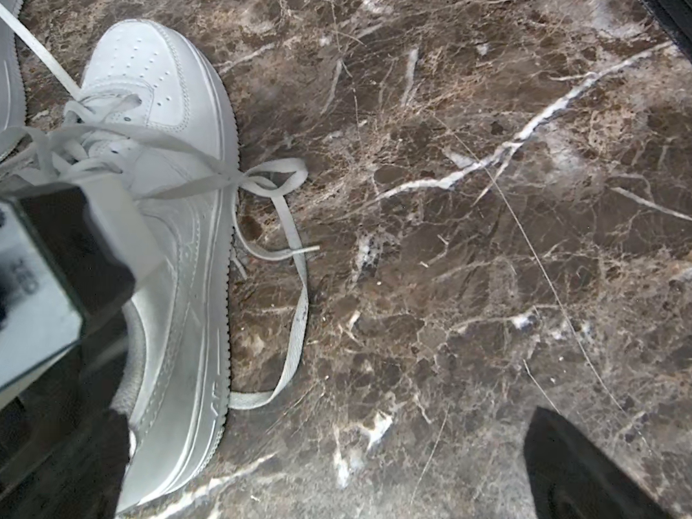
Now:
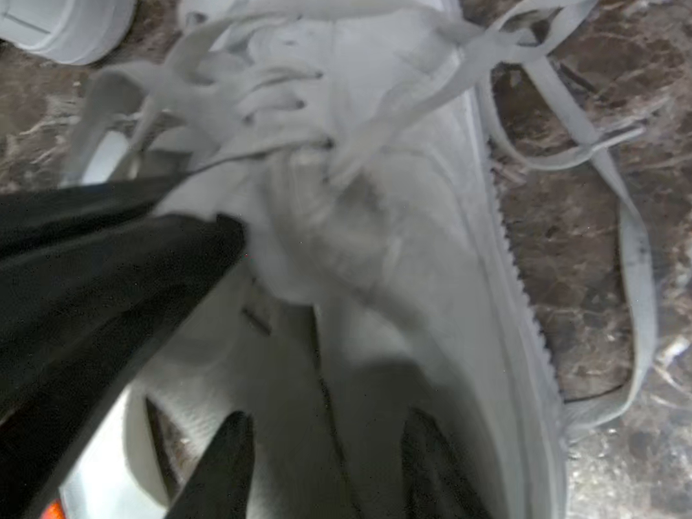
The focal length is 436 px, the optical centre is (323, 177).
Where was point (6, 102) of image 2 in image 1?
out of view
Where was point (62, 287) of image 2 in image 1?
moved
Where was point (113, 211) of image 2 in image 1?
moved
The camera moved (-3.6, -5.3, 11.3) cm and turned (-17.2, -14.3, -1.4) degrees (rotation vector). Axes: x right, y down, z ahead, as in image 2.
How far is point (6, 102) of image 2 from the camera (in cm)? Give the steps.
In image 1: out of view, so can't triangulate
Depth by eye ≈ 32.4 cm
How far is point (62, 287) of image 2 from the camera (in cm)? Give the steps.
In image 1: it moved, so can't triangulate
Depth by eye ≈ 6.1 cm
